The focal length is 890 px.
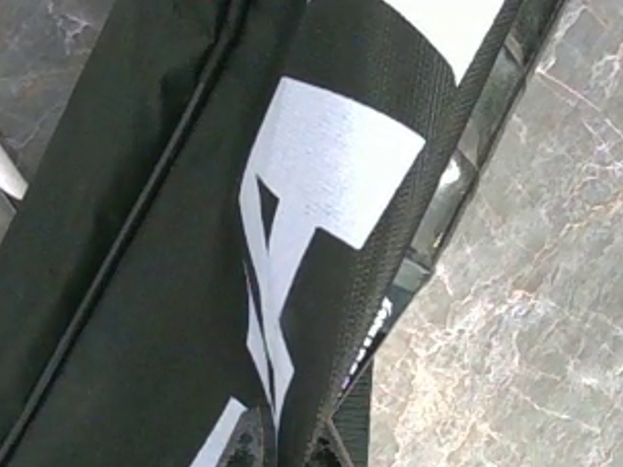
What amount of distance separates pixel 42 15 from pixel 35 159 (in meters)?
0.038

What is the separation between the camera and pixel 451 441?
0.972 feet

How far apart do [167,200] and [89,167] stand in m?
0.023

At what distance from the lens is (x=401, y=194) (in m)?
0.113

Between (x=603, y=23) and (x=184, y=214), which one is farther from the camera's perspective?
(x=603, y=23)

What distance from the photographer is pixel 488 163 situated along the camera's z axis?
0.291m

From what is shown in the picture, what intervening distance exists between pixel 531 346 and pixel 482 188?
0.058 m

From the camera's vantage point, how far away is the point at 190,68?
0.725 feet

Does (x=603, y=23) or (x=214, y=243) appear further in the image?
(x=603, y=23)

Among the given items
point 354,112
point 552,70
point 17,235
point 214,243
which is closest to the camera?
point 354,112

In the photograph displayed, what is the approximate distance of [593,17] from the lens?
29.9 cm

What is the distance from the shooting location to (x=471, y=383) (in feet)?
0.973

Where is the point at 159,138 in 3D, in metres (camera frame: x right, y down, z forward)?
(-0.037, -0.023, 0.220)

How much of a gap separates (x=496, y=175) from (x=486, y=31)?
0.587ft

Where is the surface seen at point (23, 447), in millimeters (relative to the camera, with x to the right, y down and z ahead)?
(-71, 53, 214)

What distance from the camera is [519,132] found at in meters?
0.293

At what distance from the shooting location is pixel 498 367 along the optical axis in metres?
0.300

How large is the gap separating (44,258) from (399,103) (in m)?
0.134

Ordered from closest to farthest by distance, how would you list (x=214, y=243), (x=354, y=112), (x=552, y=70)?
(x=354, y=112) → (x=214, y=243) → (x=552, y=70)

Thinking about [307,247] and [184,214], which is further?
[184,214]

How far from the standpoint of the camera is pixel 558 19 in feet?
0.966

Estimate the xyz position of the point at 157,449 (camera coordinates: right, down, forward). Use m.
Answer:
(-0.035, 0.049, 0.196)

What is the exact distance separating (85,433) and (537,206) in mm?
167
